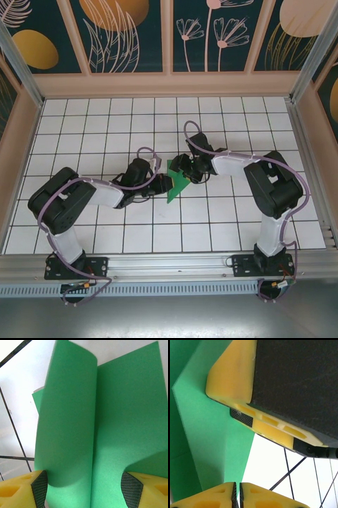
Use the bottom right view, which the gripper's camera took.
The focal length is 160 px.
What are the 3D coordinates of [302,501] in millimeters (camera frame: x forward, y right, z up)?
(238, 69, -112)

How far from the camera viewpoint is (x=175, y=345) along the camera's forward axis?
10.4cm

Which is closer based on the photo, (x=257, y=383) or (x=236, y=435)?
(x=257, y=383)

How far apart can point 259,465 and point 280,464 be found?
0.144 ft

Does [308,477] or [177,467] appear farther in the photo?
[308,477]

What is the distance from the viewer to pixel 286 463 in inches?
8.34

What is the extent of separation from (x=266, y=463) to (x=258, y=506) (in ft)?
0.349

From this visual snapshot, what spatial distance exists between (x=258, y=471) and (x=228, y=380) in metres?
0.115

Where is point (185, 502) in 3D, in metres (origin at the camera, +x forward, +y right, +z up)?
(0.064, -0.029, -0.033)

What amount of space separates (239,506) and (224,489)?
6.7cm

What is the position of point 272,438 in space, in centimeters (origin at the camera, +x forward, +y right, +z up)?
(13.8, 1.5, -1.2)

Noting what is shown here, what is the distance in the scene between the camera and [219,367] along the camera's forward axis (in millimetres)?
76

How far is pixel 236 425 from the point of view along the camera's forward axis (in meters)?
0.134

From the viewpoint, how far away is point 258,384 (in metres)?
0.061

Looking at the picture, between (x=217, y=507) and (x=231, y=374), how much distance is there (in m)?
0.056

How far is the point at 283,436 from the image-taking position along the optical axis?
138mm

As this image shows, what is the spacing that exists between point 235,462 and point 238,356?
3.39 inches

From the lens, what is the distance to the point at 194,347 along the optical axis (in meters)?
0.116

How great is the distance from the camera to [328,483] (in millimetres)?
353

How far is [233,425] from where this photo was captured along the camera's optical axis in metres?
0.130

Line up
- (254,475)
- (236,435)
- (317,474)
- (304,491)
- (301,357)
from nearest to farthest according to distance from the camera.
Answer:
1. (301,357)
2. (236,435)
3. (254,475)
4. (304,491)
5. (317,474)

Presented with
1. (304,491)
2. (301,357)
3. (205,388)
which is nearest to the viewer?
(301,357)

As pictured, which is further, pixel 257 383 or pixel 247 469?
pixel 247 469
